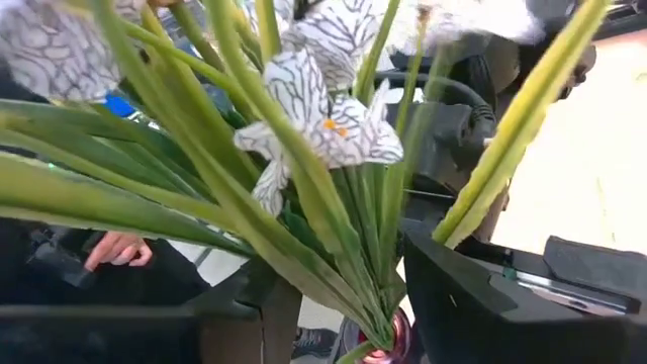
> Identify whichever of the spot at pixel 300,252 and the spot at pixel 631,320 lies farther from the camera.
spot at pixel 300,252
> Between the spot at pixel 542,338 and the spot at pixel 347,341, what's the distance in mm?
145
> Checking: how far is the spot at pixel 542,338 from my camera right now in mm?
49
> distance camera the spot at pixel 285,305
Measure in mm.
76
> Which of these two is further from the camera: the spot at pixel 347,341, the spot at pixel 484,345?
spot at pixel 347,341
> please estimate depth for the spot at pixel 550,313
Measure in mm.
57
> For the log: distance between the spot at pixel 484,345 and the spot at pixel 550,313 in mm?
13
